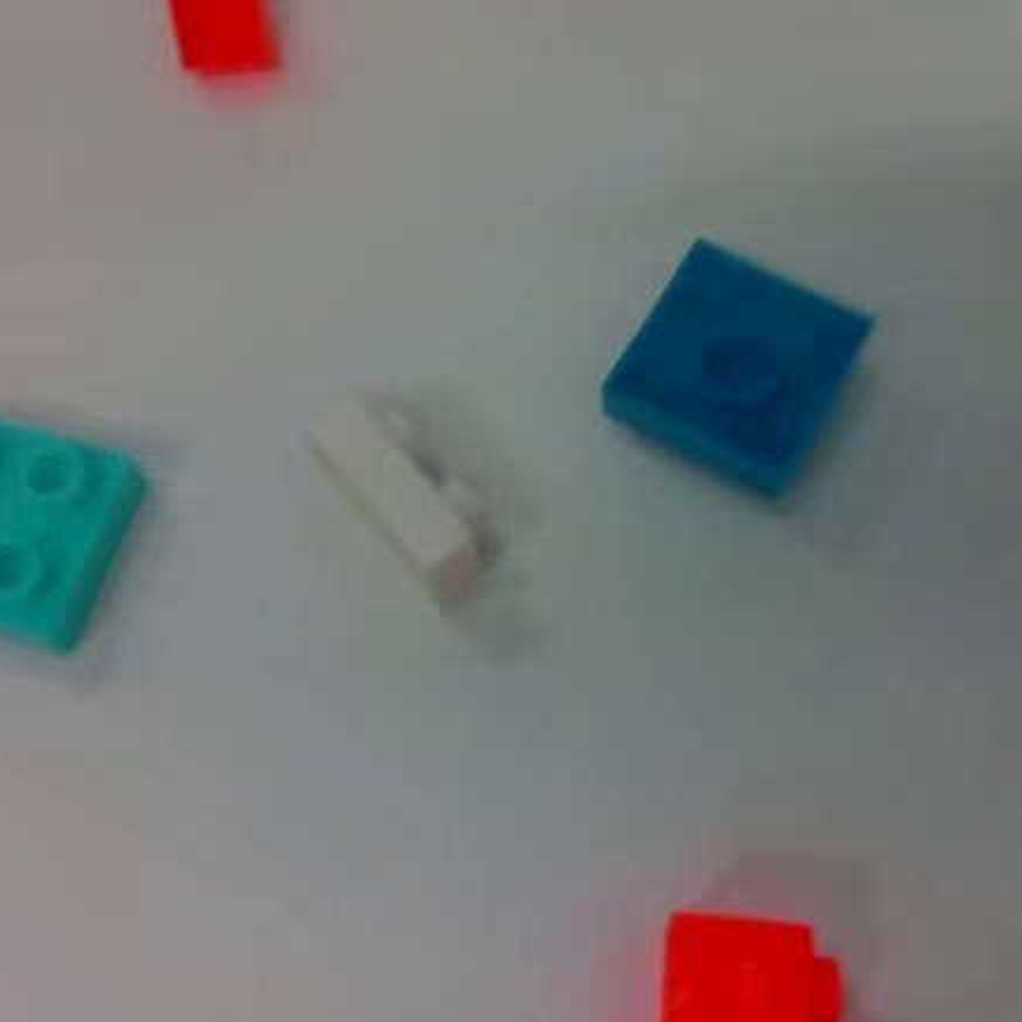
Seen from the camera, in which direction would pushing the red block at <747, 992> sideways first bring it nearer to the white block at <380, 457>: left or right? -> left
In the camera's view, which way would the red block at <747, 992> need to slide to line up with the white block at <380, 457>: right or left? -> left
If someone blew on the blue block at <733, 375> from the side facing the middle of the photo, which way would it drift in the image, right or left? -> right
Suppose the image is rotated 180 degrees. Which of the white block at <380, 457> or the red block at <747, 992> would end up nearer the bottom edge? -> the white block
